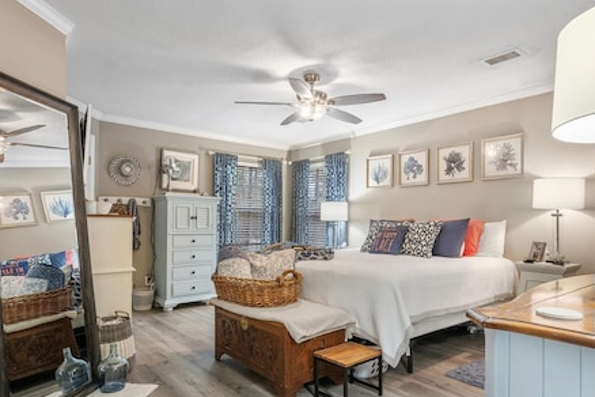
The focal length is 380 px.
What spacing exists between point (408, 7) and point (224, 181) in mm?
3980

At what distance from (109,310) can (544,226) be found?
4120 mm

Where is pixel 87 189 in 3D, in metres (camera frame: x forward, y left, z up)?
(4.11, 2.23, 0.08)

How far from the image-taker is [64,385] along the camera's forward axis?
7.47ft

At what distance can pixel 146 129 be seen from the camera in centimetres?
529

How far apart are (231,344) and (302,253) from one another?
1.12 m

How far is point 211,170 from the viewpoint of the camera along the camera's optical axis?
5853 millimetres

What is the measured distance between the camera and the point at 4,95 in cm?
220

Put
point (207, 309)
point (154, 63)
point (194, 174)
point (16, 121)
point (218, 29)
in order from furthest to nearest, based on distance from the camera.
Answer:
1. point (194, 174)
2. point (207, 309)
3. point (154, 63)
4. point (218, 29)
5. point (16, 121)

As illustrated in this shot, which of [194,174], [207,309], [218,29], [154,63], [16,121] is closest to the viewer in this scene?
[16,121]

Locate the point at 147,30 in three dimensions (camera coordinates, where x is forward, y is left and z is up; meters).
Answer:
(2.82, 1.07, 1.18)

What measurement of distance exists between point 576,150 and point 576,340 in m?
3.52

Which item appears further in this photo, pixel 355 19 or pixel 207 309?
pixel 207 309

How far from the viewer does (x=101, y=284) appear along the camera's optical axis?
10.2 ft

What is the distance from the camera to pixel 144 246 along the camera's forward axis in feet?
16.9

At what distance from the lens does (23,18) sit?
243 centimetres

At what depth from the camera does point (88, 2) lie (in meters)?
2.48

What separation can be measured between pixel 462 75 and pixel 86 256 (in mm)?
3473

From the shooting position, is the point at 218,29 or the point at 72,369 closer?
the point at 72,369

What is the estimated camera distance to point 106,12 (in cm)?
260

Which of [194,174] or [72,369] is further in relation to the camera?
[194,174]

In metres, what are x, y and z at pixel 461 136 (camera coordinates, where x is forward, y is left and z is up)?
(4.46, -1.92, 0.71)

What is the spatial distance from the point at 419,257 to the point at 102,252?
2.85 metres
